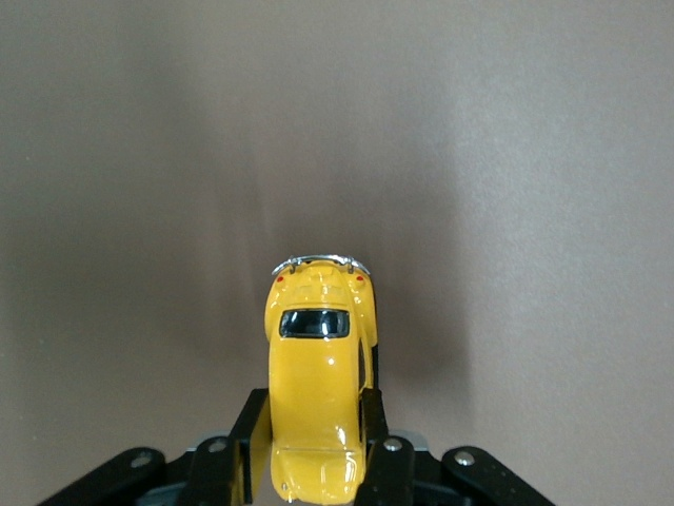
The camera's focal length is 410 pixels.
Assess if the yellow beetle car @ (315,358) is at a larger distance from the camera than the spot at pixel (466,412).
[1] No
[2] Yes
1
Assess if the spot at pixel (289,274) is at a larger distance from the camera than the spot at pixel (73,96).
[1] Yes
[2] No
2
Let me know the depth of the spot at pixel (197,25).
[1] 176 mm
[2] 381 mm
1
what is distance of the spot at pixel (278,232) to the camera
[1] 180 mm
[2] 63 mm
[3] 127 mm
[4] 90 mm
1
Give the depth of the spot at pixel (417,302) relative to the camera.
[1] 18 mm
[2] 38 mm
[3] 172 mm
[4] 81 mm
3
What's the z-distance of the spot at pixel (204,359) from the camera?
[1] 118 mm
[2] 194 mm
2
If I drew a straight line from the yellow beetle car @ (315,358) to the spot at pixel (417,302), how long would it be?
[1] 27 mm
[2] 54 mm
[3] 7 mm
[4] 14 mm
2
